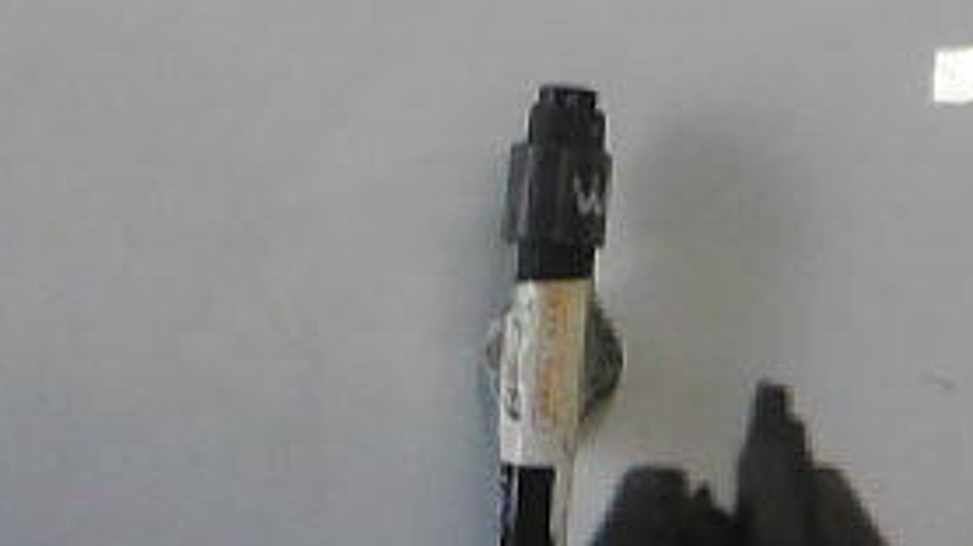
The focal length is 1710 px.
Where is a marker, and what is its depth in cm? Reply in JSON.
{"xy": [551, 348], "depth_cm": 36.2}
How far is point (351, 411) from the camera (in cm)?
38.3
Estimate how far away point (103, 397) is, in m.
0.385
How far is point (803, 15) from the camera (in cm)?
38.2
